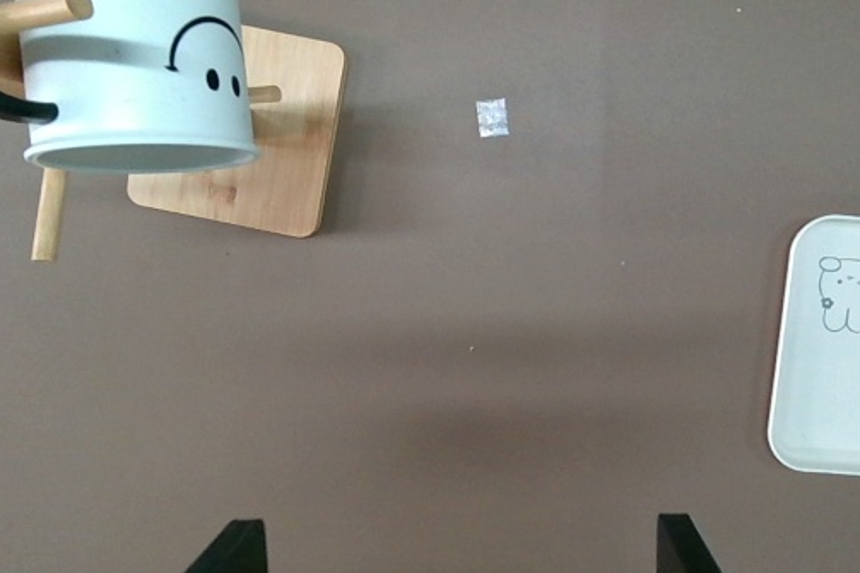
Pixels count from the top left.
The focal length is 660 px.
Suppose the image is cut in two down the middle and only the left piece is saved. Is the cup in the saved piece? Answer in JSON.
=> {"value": "yes"}
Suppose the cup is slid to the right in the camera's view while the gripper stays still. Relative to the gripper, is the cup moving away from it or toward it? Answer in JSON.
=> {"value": "toward it"}
